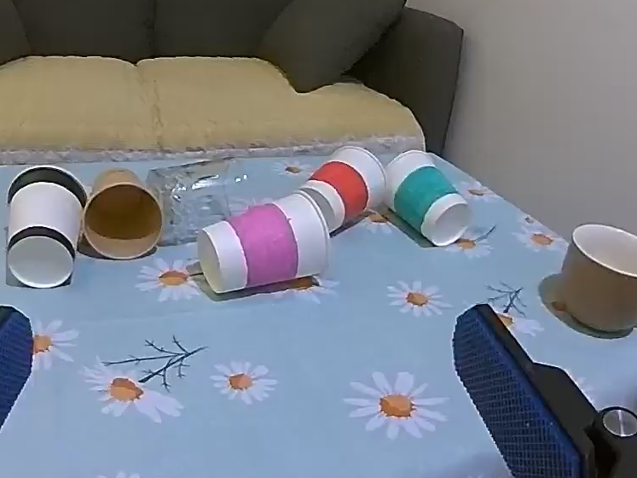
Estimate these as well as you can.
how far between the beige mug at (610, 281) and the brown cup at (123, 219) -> 424 millimeters
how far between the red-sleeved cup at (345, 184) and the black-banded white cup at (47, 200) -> 281 millimeters
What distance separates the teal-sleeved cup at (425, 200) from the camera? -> 511 millimeters
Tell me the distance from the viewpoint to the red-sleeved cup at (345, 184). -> 515 millimeters
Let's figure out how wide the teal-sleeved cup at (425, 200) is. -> 66 millimeters
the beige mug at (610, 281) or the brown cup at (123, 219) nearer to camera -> The beige mug
